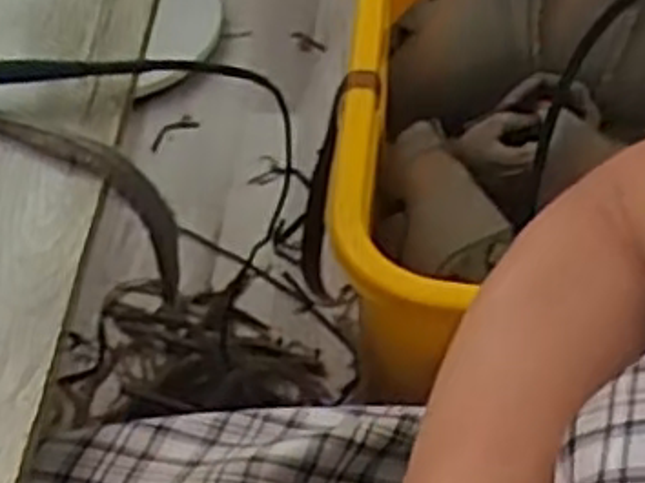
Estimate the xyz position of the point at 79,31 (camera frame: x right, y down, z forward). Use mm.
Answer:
(-159, -137, 681)

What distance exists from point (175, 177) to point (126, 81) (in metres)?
0.72

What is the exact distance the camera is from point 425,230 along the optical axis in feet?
2.78

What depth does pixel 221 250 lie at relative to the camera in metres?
1.22

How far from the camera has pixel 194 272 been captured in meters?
1.22

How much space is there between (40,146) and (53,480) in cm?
19.0

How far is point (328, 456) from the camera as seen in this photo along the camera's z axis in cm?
49.6

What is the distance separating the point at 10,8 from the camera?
680 mm

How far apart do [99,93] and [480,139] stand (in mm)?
371

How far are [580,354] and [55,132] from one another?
0.34 meters

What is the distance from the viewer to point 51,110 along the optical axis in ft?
1.99

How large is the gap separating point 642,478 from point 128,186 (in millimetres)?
387

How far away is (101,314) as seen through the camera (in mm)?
1180

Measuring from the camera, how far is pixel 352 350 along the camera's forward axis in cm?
113.7

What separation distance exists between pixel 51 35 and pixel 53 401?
0.51 m

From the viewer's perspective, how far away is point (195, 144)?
4.430 ft

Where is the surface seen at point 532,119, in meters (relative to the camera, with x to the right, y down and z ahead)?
(0.173, -0.102, 0.913)

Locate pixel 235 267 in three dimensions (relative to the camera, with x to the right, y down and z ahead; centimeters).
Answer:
(-10.1, 2.9, 121.8)
